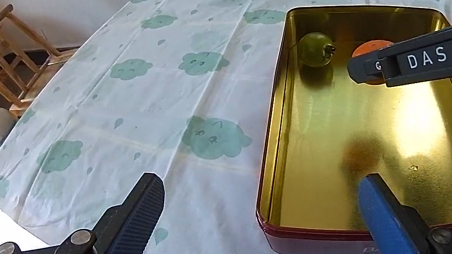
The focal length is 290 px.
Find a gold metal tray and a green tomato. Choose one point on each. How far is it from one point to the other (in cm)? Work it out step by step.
Gold metal tray: at (437, 141), depth ≈ 21.4 cm
Green tomato: at (316, 49), depth ≈ 27.9 cm
Difference in the image plane ≈ 12.8 cm
Depth difference = 27.9 - 21.4 = 6.5 cm
Total distance = √(difference in the image plane² + depth difference²) = √(12.8² + 6.5²) = 14.4 cm
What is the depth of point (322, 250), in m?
0.157
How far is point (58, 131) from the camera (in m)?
0.293
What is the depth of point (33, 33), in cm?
101.3
